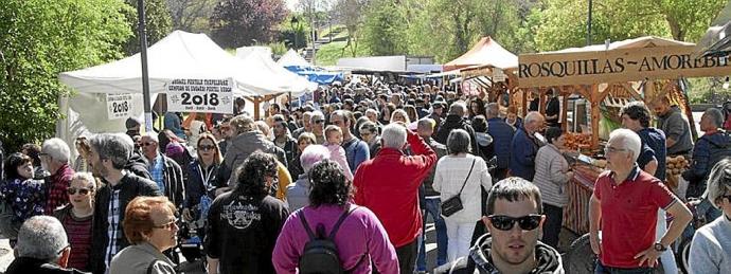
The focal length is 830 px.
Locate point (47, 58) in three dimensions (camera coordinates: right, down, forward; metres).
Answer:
(-4.55, -1.12, 11.84)

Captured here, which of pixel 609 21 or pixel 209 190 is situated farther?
pixel 609 21

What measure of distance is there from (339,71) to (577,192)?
27.9 meters

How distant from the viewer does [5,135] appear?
11.6 meters

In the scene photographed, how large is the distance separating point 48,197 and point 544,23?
111 feet

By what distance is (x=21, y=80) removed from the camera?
1141 centimetres

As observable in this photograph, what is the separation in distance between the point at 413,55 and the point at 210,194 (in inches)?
1988

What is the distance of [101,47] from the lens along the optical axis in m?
14.0

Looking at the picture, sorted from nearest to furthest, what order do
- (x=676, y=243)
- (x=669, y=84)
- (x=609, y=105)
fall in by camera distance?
(x=676, y=243) < (x=669, y=84) < (x=609, y=105)

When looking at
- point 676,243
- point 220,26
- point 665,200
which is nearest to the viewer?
point 665,200

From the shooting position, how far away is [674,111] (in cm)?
977

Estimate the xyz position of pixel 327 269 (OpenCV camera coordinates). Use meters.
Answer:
(-0.20, 0.70, 4.38)

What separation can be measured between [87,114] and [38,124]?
1.63 metres

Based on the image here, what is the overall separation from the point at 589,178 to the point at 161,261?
6113 millimetres

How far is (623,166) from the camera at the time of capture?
16.3 ft

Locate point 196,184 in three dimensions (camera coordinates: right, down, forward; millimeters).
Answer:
(-1582, 446, 7750)

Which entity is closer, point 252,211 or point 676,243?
point 252,211

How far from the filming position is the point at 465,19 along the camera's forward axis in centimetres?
5231

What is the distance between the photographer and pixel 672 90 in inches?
429

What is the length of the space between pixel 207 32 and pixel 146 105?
70.1 metres

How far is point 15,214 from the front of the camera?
21.9 ft

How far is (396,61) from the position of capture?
51.6m

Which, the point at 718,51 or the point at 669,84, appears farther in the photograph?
the point at 669,84
